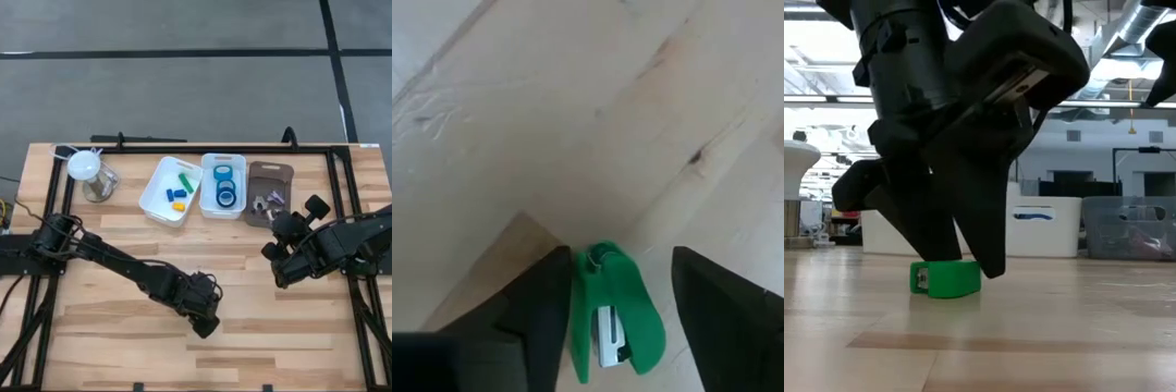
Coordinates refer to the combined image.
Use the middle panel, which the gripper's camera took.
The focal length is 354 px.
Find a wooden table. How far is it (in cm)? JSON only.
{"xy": [404, 142], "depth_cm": 8.8}
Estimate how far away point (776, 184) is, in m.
0.127
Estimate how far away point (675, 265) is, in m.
0.102
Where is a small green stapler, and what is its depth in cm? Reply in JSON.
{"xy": [615, 320], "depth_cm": 10.0}
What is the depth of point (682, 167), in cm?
11.4
